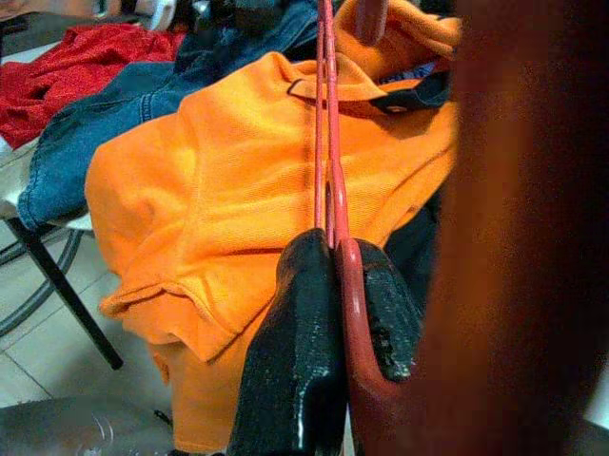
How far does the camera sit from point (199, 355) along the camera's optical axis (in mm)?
206

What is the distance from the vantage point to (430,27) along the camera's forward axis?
227 mm

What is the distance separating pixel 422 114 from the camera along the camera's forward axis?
0.258 metres

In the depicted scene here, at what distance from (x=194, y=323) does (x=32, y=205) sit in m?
0.205

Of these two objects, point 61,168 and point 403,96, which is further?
point 61,168

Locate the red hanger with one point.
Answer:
[327,181]

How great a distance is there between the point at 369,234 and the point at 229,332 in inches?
3.79

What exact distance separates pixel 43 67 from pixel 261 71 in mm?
382

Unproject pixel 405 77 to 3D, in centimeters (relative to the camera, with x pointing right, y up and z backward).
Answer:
(7.8, 10.9, -28.3)

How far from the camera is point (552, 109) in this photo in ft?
0.159

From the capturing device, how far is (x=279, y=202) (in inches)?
8.68

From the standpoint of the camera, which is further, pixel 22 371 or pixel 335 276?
pixel 22 371

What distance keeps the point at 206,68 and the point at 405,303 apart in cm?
36.0

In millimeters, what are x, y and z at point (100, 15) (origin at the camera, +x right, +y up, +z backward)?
(-155, 164, -300)

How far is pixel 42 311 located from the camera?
1.076 meters

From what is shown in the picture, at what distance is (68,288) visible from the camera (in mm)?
811

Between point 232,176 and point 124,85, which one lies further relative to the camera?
point 124,85

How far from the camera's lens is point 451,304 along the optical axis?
0.171ft
